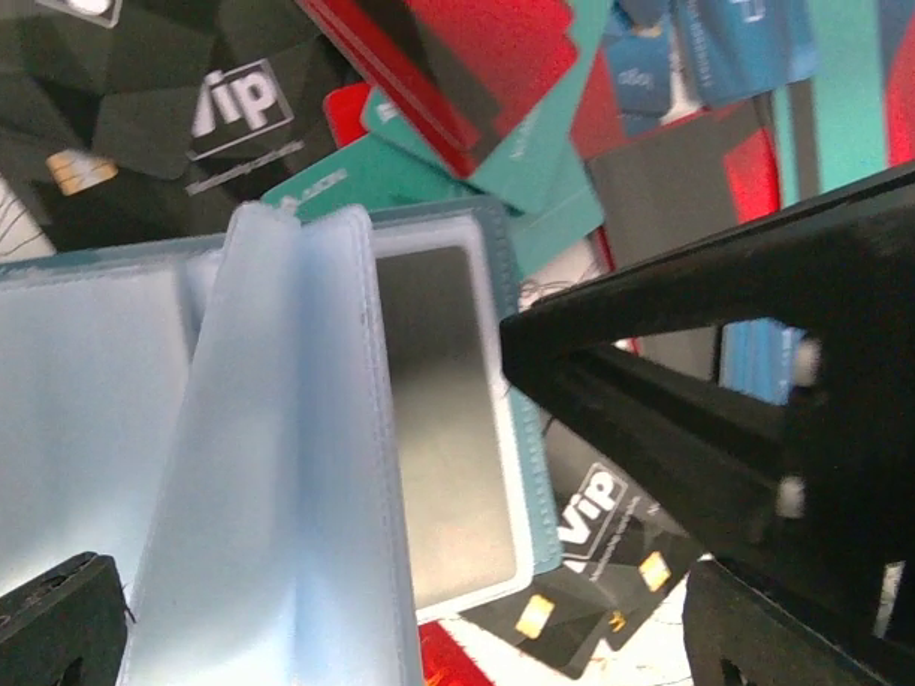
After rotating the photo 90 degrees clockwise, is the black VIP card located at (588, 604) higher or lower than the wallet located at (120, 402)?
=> Lower.
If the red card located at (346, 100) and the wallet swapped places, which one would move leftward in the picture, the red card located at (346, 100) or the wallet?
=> The red card.
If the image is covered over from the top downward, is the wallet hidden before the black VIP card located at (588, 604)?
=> Yes.
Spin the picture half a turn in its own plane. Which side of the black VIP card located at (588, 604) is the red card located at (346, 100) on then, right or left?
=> Right.
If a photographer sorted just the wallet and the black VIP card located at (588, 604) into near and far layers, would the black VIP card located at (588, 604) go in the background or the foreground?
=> The background.
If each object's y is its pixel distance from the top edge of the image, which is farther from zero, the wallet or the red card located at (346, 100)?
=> The wallet.
